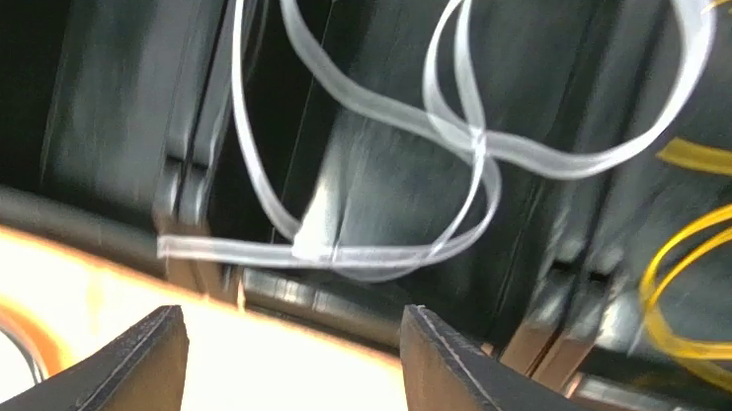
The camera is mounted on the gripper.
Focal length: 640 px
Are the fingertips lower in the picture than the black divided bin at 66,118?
Yes.
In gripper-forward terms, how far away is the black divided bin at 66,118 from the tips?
15.6cm.
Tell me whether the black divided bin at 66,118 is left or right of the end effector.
left
